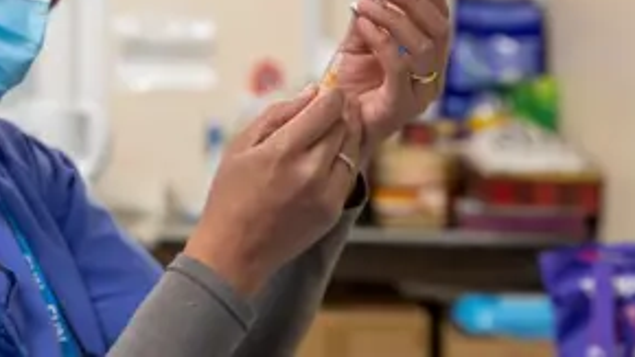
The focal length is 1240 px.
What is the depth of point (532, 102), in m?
3.020
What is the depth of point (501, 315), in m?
2.443
